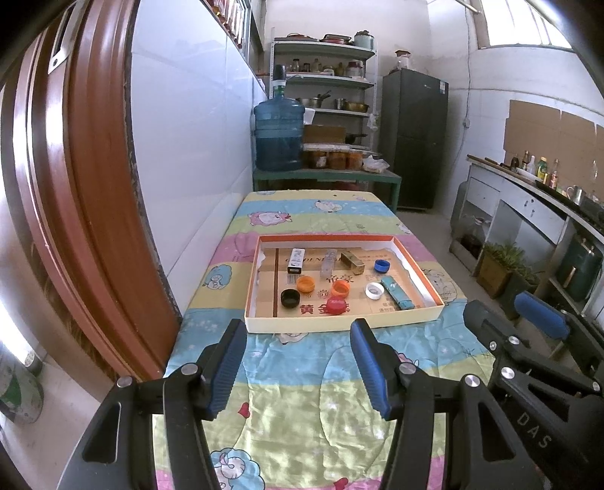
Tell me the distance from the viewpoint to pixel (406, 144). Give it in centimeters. Around 183.5 cm.
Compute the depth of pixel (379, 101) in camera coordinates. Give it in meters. Around 1.837 m.
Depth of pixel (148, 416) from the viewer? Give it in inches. Roughly 2.4 in from the viewpoint.
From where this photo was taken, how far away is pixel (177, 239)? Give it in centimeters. 32.0 cm or so.
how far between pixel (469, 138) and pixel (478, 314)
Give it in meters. Roughly 2.494 m.
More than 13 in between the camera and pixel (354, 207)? Yes
